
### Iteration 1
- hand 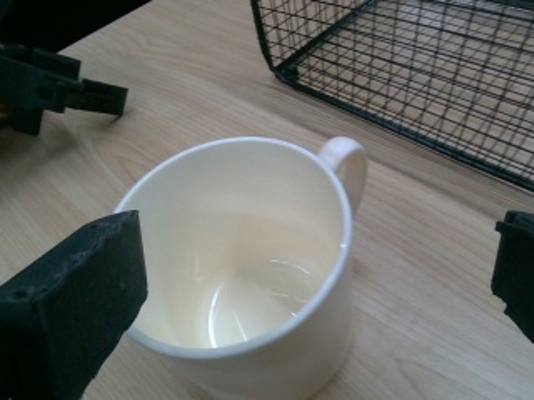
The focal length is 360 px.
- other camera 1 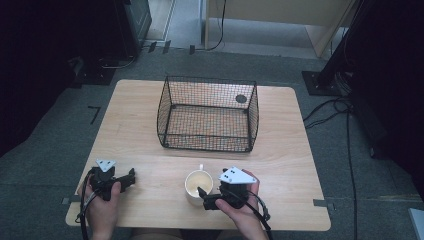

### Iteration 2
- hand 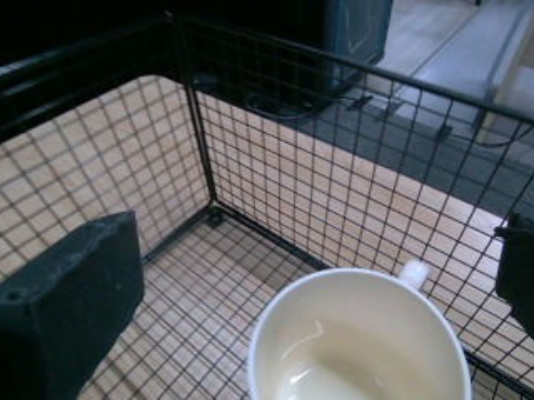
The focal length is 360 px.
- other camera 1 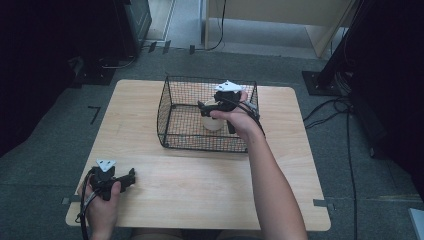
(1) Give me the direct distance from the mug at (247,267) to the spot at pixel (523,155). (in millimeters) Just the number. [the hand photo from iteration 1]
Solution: 184
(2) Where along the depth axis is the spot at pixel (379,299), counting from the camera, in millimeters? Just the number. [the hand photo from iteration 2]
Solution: 168
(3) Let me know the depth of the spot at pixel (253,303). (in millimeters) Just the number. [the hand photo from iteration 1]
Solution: 189
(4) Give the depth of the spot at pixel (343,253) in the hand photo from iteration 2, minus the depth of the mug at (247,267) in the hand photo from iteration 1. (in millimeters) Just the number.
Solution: 83
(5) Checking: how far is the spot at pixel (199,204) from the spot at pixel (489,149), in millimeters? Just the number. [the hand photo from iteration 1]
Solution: 189
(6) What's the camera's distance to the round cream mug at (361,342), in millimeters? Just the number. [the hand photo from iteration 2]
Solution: 198
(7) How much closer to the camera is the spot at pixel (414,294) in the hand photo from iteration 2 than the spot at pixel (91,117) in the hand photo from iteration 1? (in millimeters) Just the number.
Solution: 176
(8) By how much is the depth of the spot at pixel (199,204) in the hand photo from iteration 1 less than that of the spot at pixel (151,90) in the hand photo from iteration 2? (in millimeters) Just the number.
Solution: 335
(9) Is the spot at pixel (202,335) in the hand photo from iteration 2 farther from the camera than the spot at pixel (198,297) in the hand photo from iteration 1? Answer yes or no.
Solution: Yes
